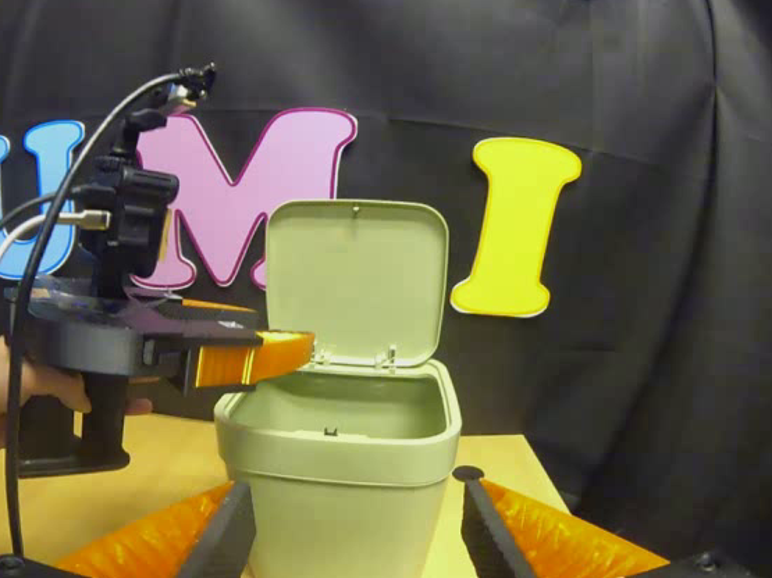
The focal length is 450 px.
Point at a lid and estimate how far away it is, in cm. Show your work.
Position in the image: (355, 249)
Endpoints: (267, 278), (445, 286)
Size in the image = √((445 - 267)² + (286 - 278)²) = 178 px
Physical size ≈ 18.8 cm
Distance = focal length × physical size / size in the image = 450 × 18.8 / 178 = 47.5 cm
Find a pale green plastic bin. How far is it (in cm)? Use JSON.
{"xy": [337, 436], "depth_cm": 30.2}
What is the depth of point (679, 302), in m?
0.620
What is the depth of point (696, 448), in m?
0.551
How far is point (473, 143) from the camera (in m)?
0.566
